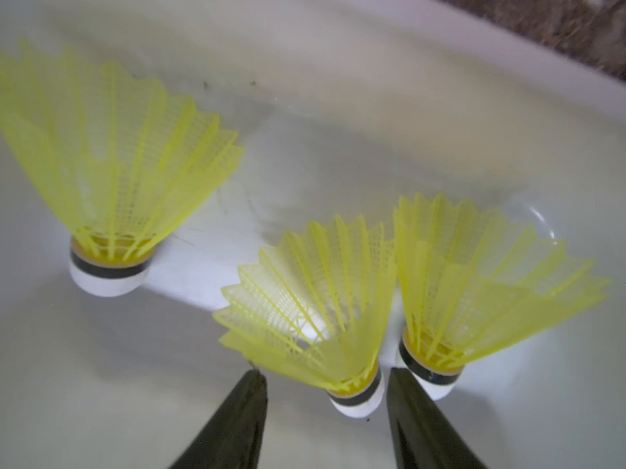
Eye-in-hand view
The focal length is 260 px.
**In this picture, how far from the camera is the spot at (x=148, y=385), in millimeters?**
133 mm

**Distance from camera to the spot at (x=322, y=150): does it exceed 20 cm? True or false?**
false

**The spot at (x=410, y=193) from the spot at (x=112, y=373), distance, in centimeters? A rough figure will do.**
16 cm

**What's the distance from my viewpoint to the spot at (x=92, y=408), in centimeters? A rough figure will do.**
12 cm

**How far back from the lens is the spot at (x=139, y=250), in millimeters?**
104 mm

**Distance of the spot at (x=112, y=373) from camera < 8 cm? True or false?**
false

